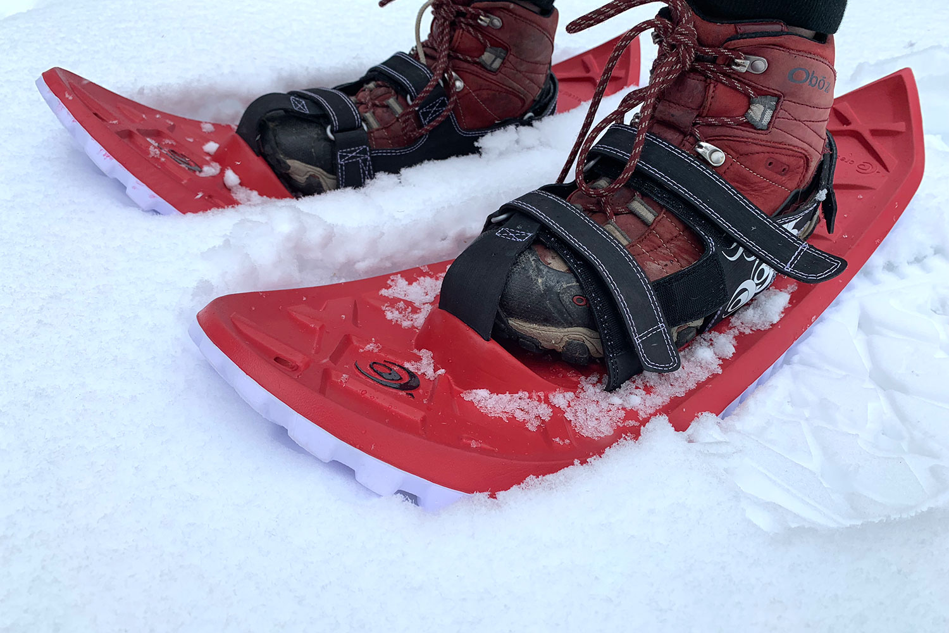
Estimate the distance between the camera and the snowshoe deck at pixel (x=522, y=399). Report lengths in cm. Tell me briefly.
About 61.8cm from the camera.
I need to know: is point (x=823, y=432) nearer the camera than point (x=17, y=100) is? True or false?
True.
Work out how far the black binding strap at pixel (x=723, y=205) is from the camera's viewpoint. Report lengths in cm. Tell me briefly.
Roughly 62.8cm from the viewpoint.
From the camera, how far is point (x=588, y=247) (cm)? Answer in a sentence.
I'd estimate 61.0cm.
